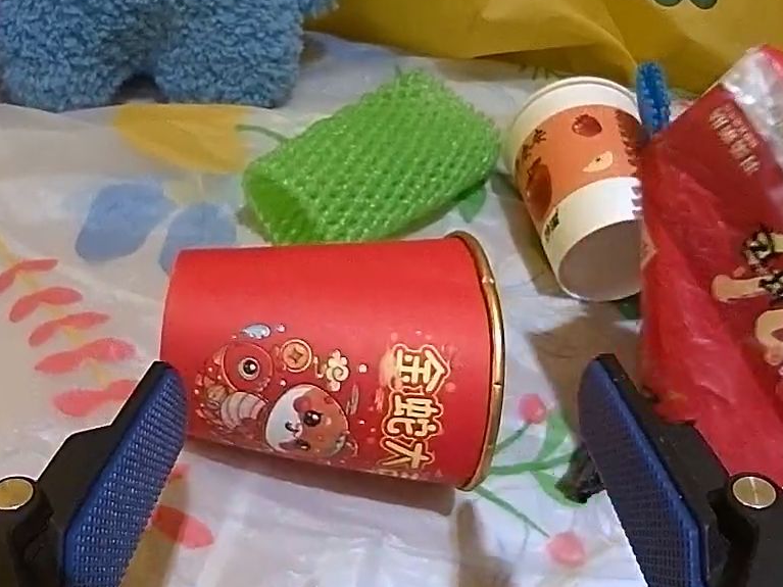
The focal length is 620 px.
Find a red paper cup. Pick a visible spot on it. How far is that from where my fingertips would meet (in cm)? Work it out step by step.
Where the fingertips would meet: at (381, 373), depth ≈ 13.1 cm
Red paper cup: at (353, 354), depth ≈ 14.6 cm
Ahead = object depth − fingertip depth = 14.6 − 13.1 = 1.5 cm
Right of the fingertips ≈ -0.7 cm
Down from the fingertips ≈ -0.1 cm
Straight-line distance = √(ahead² + right² + down²) = √(1.5² + (-0.7)² + (-0.1)²) = 1.7 cm
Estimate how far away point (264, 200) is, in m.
0.234
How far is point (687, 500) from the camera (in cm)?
7.0
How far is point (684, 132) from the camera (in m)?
0.163
